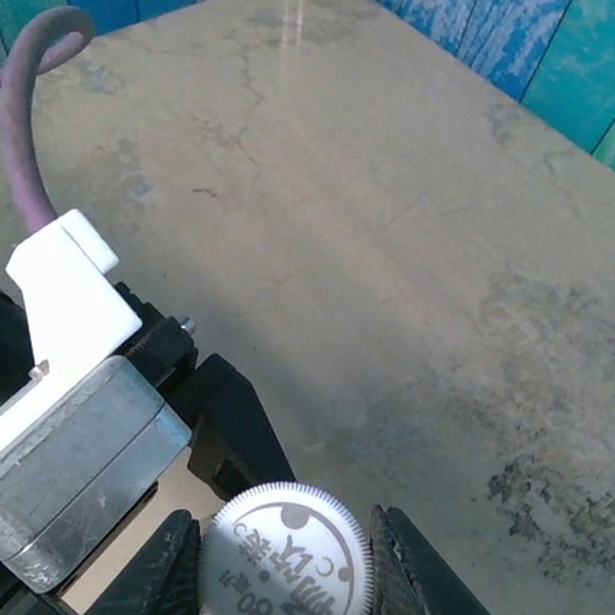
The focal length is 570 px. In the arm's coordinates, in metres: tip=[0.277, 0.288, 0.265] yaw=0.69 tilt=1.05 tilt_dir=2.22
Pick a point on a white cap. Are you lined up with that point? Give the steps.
White cap: at (286, 562)
Spot straight below the gripper: (287, 538)
Gap right in the image ~ 0.000 m
Gap up in the image ~ -0.005 m
Image right, in the arm's axes = (cos(yaw), sin(yaw)) = (cos(0.69), sin(0.69)) = (0.771, 0.637)
Image up, in the arm's axes = (-sin(yaw), cos(yaw)) = (-0.637, 0.771)
Move = gap right * image right + gap up * image up = 0.000 * (0.771, 0.637) + (-0.005) * (-0.637, 0.771) = (0.003, -0.004) m
Target = tip + move = (0.277, 0.288) + (0.003, -0.004) = (0.280, 0.284) m
Length of the move = sqrt(0.003**2 + (-0.004)**2) = 0.005 m
Lined up (within 0.02 m)? 0.005 < 0.02, so yes
